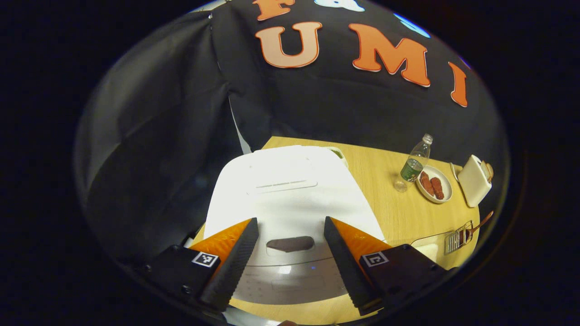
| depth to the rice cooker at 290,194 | 197 millimetres |
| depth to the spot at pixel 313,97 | 577 millimetres |
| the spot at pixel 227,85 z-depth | 694 millimetres |
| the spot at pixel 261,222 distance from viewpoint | 165 millimetres |
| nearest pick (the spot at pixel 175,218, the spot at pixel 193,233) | The spot at pixel 175,218 |
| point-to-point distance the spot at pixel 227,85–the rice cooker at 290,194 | 861 millimetres |
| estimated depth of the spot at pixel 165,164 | 477 millimetres |
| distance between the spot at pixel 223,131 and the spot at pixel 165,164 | 447 millimetres |
